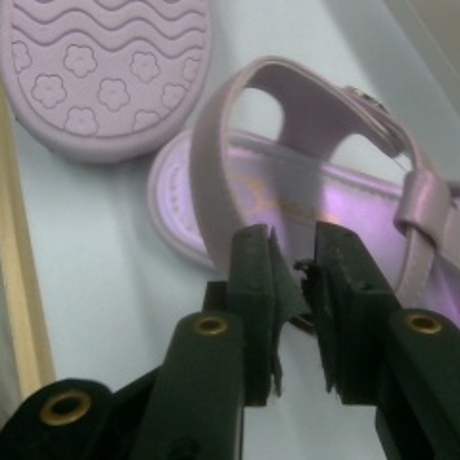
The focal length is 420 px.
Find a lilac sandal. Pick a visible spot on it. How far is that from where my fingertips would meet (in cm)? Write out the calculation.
Where the fingertips would meet: at (285, 254), depth ≈ 11.2 cm
Lilac sandal: at (104, 60), depth ≈ 14.2 cm
Forward = object depth - fingertip depth = 14.2 - 11.2 = 3.0 cm
Right of the fingertips ≈ -6.0 cm
Down from the fingertips ≈ -6.5 cm
Straight-line distance = √(forward² + right² + down²) = √(3.0² + (-6.0)² + (-6.5)²) = 9.3 cm
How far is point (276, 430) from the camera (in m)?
0.14
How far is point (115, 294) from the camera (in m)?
0.15
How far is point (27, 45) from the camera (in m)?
0.14
